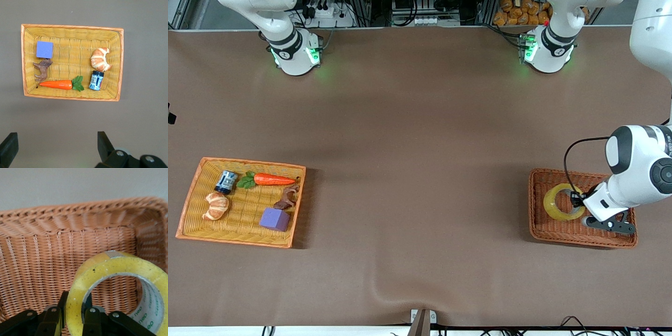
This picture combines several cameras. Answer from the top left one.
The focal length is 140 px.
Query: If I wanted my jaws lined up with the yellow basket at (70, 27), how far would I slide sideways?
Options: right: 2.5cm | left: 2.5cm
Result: right: 2.5cm
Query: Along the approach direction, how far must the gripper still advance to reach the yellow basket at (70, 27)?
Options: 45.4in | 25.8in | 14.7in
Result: 14.7in
